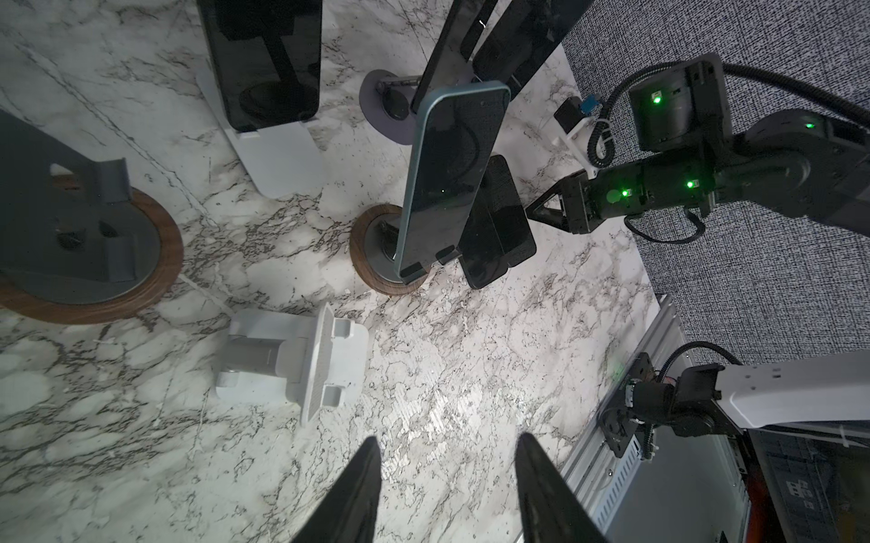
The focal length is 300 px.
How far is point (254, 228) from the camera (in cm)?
26.0
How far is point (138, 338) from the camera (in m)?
0.210
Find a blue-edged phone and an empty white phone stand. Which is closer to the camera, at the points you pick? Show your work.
Blue-edged phone: pixel (447, 179), depth ≈ 21.0 cm
Empty white phone stand: pixel (291, 362), depth ≈ 18.0 cm
Compare the depths: 18.0 < 21.0
Answer: empty white phone stand
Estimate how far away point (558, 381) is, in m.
0.447
